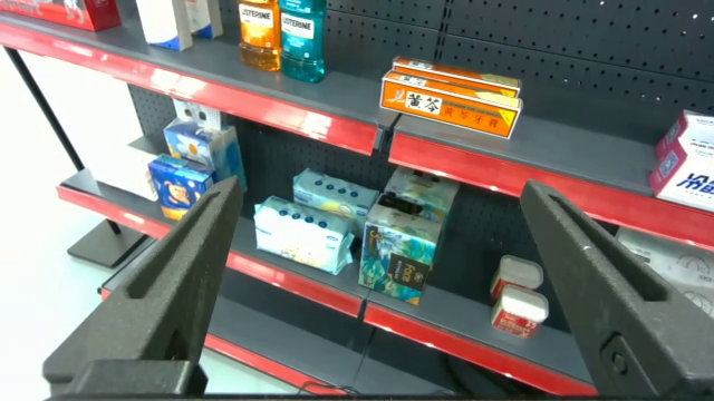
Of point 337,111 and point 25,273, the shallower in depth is point 337,111.
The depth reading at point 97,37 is 625 mm.
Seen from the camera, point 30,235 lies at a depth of 1357 mm.
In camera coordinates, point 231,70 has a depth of 566 mm.
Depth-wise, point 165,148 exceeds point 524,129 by 514 mm.
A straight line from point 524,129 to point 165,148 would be 937 mm long.
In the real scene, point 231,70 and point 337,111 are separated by 198 mm, point to point.
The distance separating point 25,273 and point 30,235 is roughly 193 mm.
